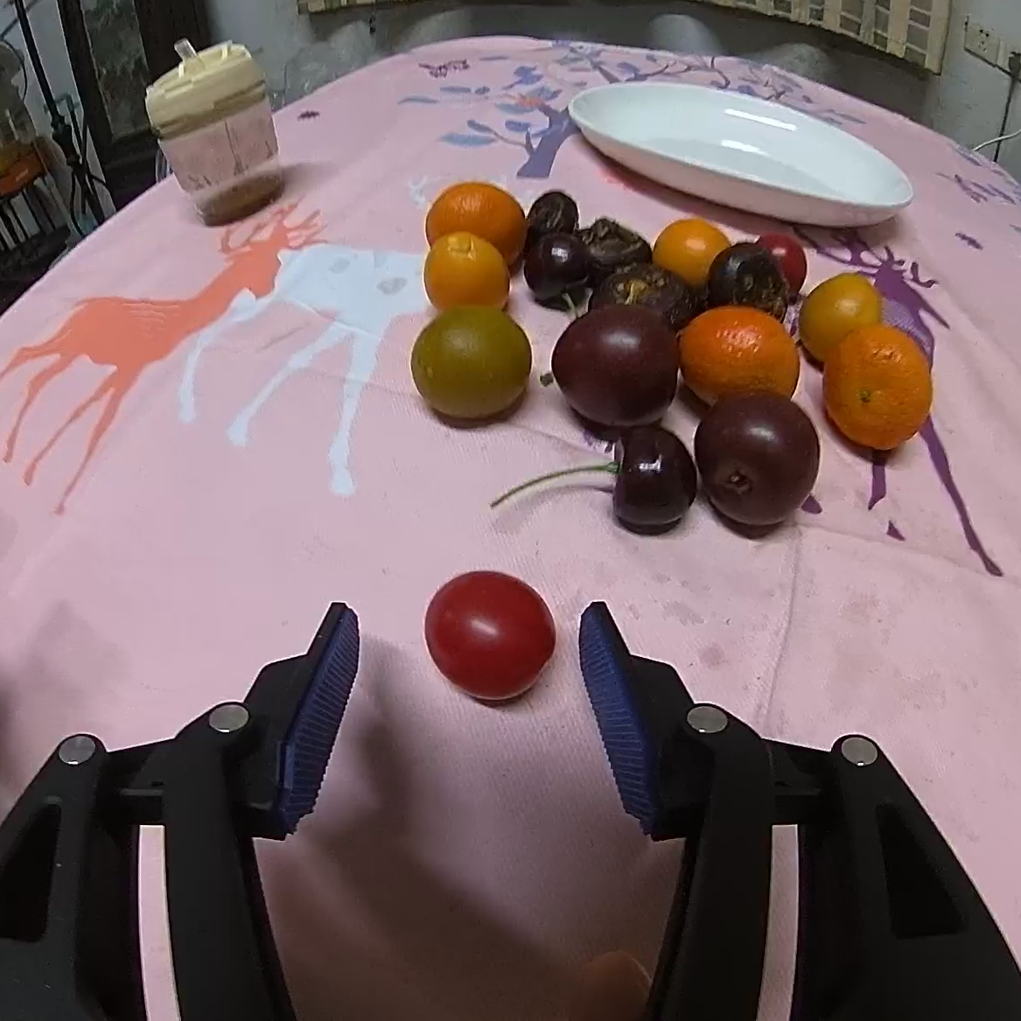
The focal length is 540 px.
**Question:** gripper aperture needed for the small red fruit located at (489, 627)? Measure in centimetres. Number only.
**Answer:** 3.0

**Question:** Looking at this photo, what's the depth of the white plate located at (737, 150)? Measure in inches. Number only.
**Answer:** 12.5

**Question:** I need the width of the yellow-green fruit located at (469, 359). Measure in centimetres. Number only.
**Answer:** 3.9

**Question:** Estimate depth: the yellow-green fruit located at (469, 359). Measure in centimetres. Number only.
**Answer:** 16.5

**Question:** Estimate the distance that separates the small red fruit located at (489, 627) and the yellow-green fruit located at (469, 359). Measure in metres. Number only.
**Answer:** 0.086

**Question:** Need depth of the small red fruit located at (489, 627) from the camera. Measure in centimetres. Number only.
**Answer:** 11.6

